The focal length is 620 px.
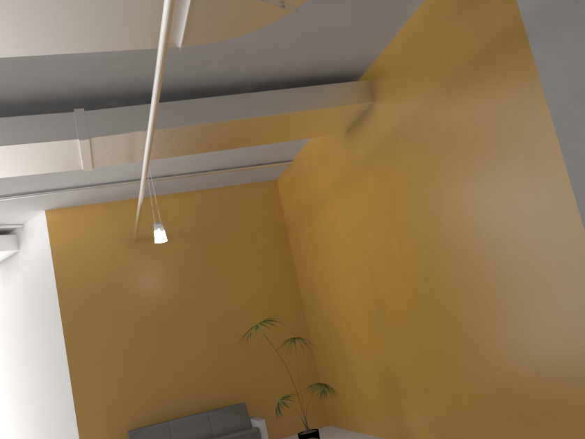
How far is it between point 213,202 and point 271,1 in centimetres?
663

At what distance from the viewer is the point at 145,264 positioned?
10462 mm

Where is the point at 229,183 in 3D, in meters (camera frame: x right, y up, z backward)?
(-1.12, 0.64, -11.03)

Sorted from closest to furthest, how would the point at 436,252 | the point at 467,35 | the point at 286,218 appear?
the point at 467,35
the point at 436,252
the point at 286,218

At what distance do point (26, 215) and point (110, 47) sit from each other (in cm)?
633

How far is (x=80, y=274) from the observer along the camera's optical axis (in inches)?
399

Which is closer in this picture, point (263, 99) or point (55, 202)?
point (263, 99)

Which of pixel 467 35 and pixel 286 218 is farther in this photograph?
pixel 286 218

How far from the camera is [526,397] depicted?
5.38 m

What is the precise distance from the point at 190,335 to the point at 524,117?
7088 mm

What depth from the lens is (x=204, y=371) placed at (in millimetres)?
10299

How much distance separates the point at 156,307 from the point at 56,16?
22.1 ft

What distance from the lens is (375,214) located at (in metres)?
7.72

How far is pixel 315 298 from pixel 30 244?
4960 mm

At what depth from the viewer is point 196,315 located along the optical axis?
10.5 m

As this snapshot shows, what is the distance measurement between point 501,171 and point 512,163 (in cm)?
16

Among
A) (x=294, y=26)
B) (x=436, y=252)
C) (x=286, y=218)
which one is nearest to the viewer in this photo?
(x=294, y=26)

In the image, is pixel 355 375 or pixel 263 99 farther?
pixel 355 375

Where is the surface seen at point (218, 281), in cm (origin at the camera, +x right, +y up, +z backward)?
(-130, -108, -1073)

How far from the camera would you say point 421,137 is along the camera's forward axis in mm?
6428

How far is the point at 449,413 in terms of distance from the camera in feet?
21.9

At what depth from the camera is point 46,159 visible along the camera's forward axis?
6.65 meters

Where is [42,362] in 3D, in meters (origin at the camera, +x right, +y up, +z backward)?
(-4.20, -2.40, -10.35)
